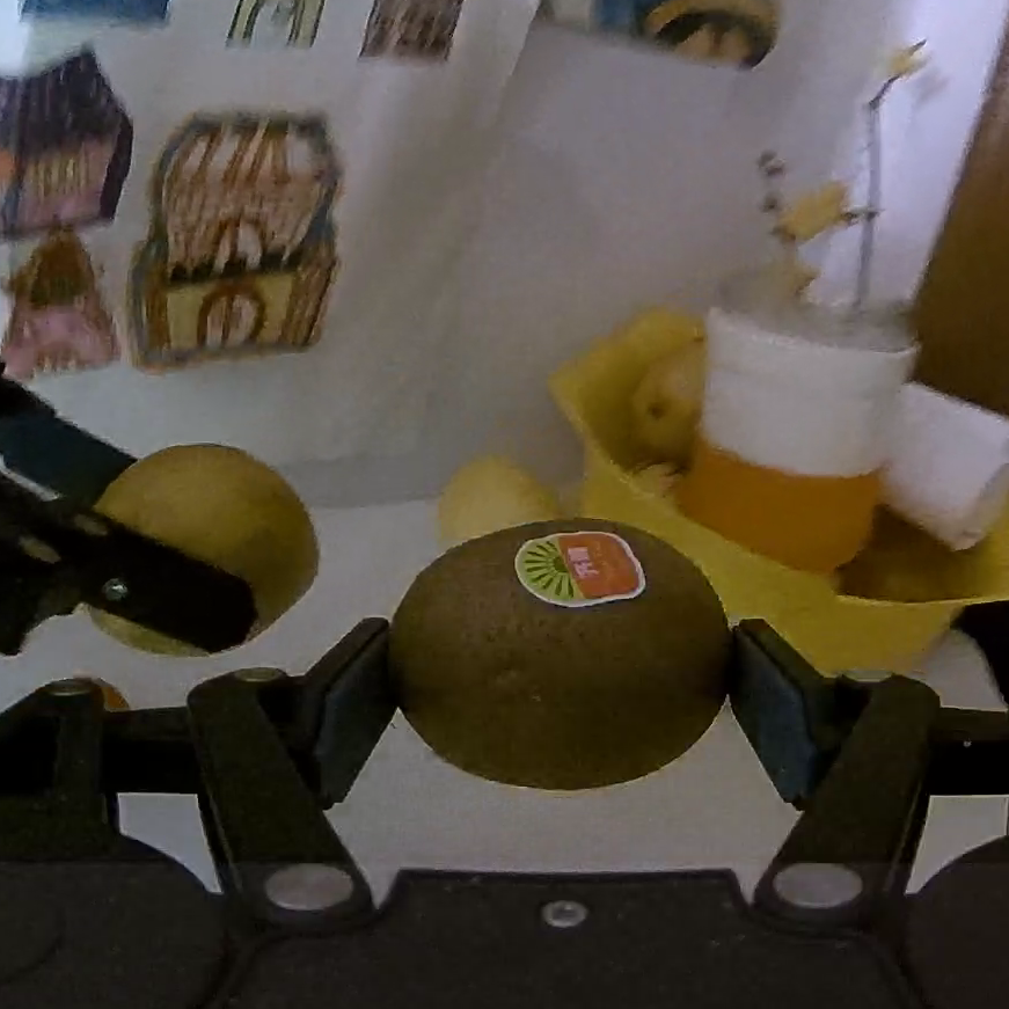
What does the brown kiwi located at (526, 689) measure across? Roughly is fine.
around 53 mm

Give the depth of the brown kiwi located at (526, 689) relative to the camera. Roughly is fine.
around 121 mm

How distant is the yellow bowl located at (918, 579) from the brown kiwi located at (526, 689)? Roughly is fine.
around 277 mm

